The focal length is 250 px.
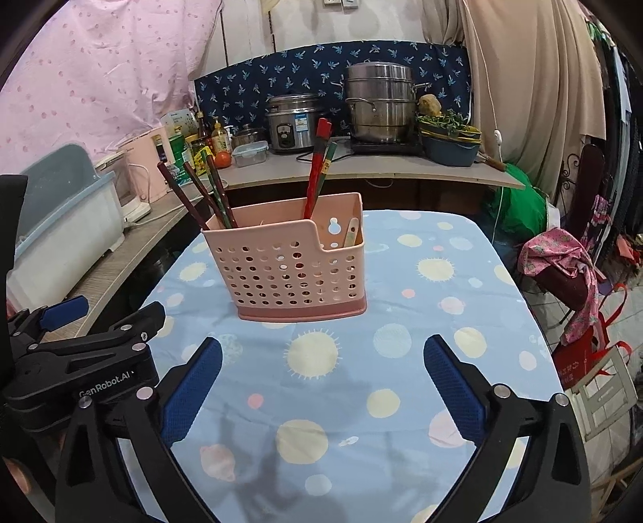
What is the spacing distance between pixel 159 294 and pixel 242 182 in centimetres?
47.7

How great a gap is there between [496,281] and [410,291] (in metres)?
0.158

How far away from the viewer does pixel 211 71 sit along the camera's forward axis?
0.967 m

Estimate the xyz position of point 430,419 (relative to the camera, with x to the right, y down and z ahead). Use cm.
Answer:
(10.9, 15.2, 20.3)

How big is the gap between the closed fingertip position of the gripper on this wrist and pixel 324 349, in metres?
0.173

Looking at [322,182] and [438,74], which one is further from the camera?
[438,74]

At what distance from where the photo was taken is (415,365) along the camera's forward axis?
25.6cm

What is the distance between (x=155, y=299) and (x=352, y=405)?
0.400 metres

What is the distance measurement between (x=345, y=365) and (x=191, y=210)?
0.799ft

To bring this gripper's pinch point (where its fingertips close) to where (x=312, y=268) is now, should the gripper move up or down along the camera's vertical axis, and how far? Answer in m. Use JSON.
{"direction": "up", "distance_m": 0.038}

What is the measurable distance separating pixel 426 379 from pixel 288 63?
1.339m

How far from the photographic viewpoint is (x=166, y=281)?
0.443m

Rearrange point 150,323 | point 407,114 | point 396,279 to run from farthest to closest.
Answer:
point 407,114 → point 396,279 → point 150,323

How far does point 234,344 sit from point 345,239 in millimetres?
203

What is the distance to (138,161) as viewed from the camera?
584 mm

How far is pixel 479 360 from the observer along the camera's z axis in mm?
243

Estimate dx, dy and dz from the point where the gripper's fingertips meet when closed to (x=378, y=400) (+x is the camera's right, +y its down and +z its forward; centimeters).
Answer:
(5.7, 10.0, 10.3)

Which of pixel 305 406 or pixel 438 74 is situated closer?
pixel 305 406

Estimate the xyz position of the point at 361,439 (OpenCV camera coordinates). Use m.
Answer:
(0.037, 0.166, 0.201)

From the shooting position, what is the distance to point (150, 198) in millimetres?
665

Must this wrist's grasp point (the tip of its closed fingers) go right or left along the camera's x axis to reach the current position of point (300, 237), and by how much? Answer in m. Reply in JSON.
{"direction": "left", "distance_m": 0.025}

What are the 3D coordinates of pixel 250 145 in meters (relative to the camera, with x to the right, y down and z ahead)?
(-0.311, -0.534, 0.940)

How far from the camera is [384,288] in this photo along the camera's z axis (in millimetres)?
359

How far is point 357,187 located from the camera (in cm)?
81.7

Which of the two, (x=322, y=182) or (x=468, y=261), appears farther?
(x=468, y=261)

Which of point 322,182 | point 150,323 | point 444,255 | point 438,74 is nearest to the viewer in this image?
point 150,323

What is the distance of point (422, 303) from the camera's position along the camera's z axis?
0.325 m
